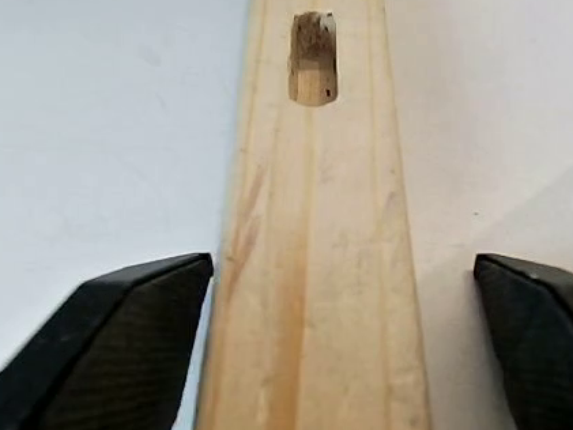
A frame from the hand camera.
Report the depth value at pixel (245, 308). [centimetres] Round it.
Somewhere near 8 centimetres.
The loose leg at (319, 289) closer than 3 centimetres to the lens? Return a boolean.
false
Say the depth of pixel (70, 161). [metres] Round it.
Approximately 0.13 metres.
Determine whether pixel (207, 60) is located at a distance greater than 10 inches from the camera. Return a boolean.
false
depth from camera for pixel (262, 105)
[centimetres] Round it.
The camera is 10 centimetres from pixel (262, 105).
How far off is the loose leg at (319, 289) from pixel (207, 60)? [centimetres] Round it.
approx 10 centimetres
